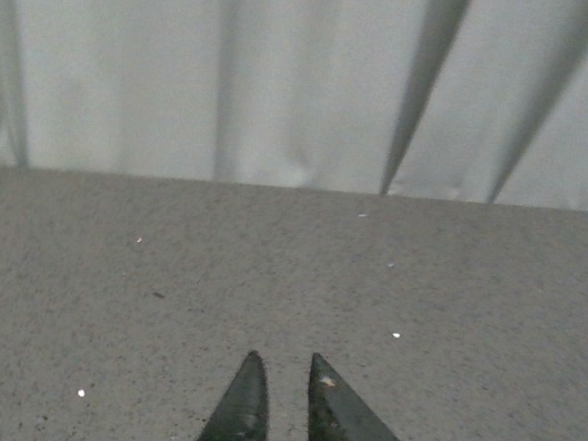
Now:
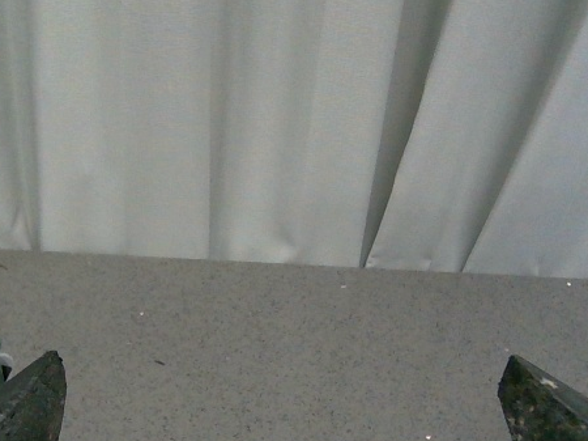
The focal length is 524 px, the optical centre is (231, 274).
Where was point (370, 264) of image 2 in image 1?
[392, 192]
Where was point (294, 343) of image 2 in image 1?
[307, 277]
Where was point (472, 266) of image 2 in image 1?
[505, 196]
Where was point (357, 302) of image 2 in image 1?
[377, 234]
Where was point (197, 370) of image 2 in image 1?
[200, 305]
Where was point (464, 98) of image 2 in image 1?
out of view
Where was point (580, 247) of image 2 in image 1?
out of view
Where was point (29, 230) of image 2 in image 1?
[14, 144]
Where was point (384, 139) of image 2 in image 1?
[421, 45]
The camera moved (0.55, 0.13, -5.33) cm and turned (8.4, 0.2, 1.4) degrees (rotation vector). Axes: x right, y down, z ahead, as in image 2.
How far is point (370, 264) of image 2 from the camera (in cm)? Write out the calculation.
In image 1: (392, 192)
Lens distortion: small
Without the rotation = (392, 192) rotated by (-8.4, -0.2, -1.4) degrees = (387, 266)
Disparity in x = 387 - 370 = 17 px
Pixels from centre = 387 - 231 = 156 px
Depth = (focal length × move right - pixels from centre × move ahead) / disparity = (524 × 0.55 - 156 × (-5.33)) / 17 = (288.2 - (-831.48)) / 17 = 1119.68 / 17 = 65.9 cm
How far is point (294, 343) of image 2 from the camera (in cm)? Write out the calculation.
In image 1: (307, 277)
Lens distortion: small
Without the rotation = (307, 277) rotated by (-8.4, -0.2, -1.4) degrees = (307, 353)
Disparity in x = 307 - 294 = 13 px
Pixels from centre = 307 - 231 = 76 px
Depth = (focal length × move right - pixels from centre × move ahead) / disparity = (524 × 0.55 - 76 × (-5.33)) / 13 = (288.2 - (-405.08)) / 13 = 693.28 / 13 = 53.3 cm
